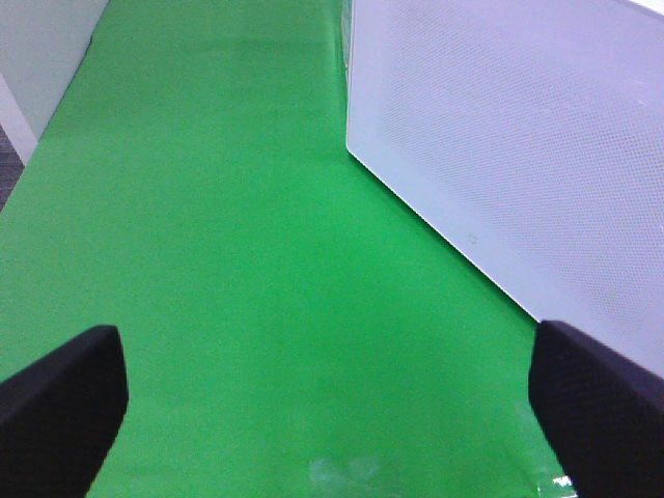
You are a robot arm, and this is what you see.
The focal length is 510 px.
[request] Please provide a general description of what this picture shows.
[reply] The picture shows a broad green surface with a large pale grey panel at the upper right and two dark gripper fingers at the lower corners.
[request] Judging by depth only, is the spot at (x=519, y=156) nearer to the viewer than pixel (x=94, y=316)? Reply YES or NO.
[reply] YES
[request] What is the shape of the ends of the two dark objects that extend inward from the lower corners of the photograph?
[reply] Rounded and blunt.
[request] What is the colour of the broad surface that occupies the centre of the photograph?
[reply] The broad surface in the centre is green.
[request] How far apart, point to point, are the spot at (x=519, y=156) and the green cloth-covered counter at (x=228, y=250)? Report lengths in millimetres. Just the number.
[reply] 255
